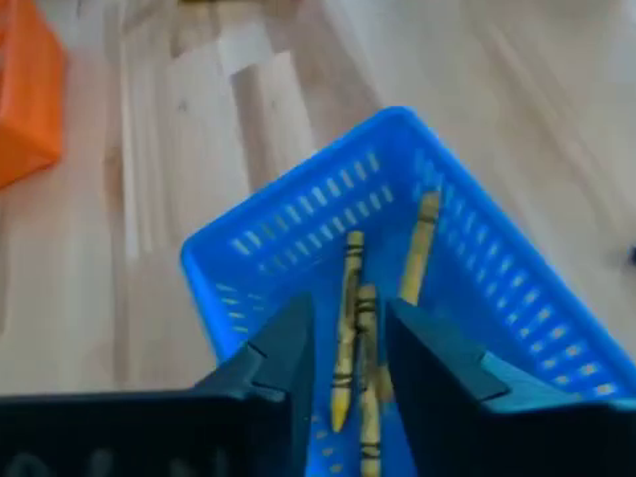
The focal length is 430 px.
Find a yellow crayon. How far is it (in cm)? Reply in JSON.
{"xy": [342, 376], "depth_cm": 19.1}
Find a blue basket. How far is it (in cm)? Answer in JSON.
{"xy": [263, 257], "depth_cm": 20.6}
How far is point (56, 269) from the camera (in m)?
0.28
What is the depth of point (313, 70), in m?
0.27
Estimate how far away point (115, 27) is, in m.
0.35
